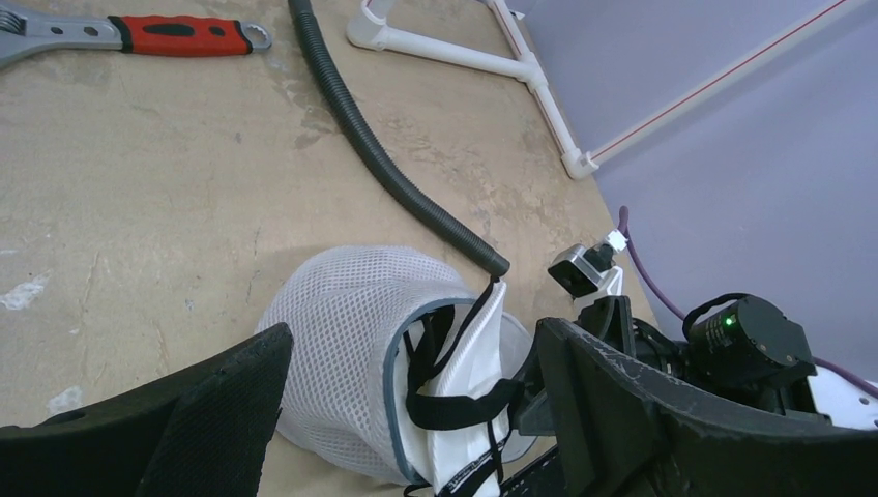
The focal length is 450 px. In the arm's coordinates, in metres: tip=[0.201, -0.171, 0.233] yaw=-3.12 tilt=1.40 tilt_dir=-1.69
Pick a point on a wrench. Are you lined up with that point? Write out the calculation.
Wrench: pixel (34, 31)
Spot straight below the gripper: (229, 418)
Offset right in the picture ~ -0.188 m
Offset up in the picture ~ 0.235 m
Picture right, in the arm's axes = (cos(yaw), sin(yaw)) = (cos(-3.12), sin(-3.12)) = (-1.000, -0.022)
Picture up, in the arm's axes = (-sin(yaw), cos(yaw)) = (0.022, -1.000)
Move = offset right * picture right + offset up * picture up = -0.188 * (-1.000, -0.022) + 0.235 * (0.022, -1.000) = (0.193, -0.231) m
Goal = tip + move = (0.201, -0.171) + (0.193, -0.231) = (0.394, -0.402) m
Length of the move = sqrt(0.193**2 + (-0.231)**2) = 0.301 m
Lined up (within 0.02 m)? 0.301 >= 0.02, so no
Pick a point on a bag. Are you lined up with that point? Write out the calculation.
Bag: pixel (410, 351)
Spot straight below the gripper: (229, 418)
Offset right in the picture ~ 0.073 m
Offset up in the picture ~ 0.033 m
Picture right, in the arm's axes = (cos(yaw), sin(yaw)) = (cos(-3.12), sin(-3.12)) = (-1.000, -0.022)
Picture up, in the arm's axes = (-sin(yaw), cos(yaw)) = (0.022, -1.000)
Move = offset right * picture right + offset up * picture up = 0.073 * (-1.000, -0.022) + 0.033 * (0.022, -1.000) = (-0.072, -0.035) m
Goal = tip + move = (0.201, -0.171) + (-0.072, -0.035) = (0.129, -0.206) m
Length of the move = sqrt((-0.072)**2 + (-0.035)**2) = 0.080 m
Lined up (within 0.02 m)? 0.080 >= 0.02, so no
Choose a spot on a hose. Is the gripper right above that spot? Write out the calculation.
Hose: pixel (415, 202)
Spot straight below the gripper: (229, 418)
Offset right in the picture ~ 0.132 m
Offset up in the picture ~ 0.228 m
Picture right, in the arm's axes = (cos(yaw), sin(yaw)) = (cos(-3.12), sin(-3.12)) = (-1.000, -0.022)
Picture up, in the arm's axes = (-sin(yaw), cos(yaw)) = (0.022, -1.000)
Move = offset right * picture right + offset up * picture up = 0.132 * (-1.000, -0.022) + 0.228 * (0.022, -1.000) = (-0.127, -0.231) m
Goal = tip + move = (0.201, -0.171) + (-0.127, -0.231) = (0.074, -0.402) m
Length of the move = sqrt((-0.127)**2 + (-0.231)**2) = 0.264 m
Lined up (within 0.02 m)? 0.264 >= 0.02, so no
